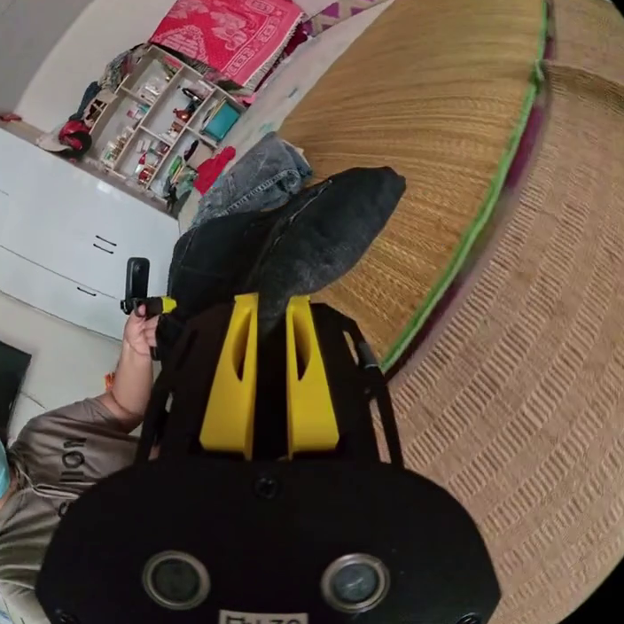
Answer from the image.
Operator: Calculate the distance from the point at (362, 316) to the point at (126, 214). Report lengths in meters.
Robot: About 2.07 m apart.
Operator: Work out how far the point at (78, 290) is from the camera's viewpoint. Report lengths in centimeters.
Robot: 162 cm, roughly.
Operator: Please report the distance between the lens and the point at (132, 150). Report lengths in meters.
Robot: 1.62 m from the camera.
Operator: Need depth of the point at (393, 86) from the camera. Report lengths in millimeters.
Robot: 490 mm or so.
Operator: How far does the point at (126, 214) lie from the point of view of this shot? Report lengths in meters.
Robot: I'd say 1.54 m.
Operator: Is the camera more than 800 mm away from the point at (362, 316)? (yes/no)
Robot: No.
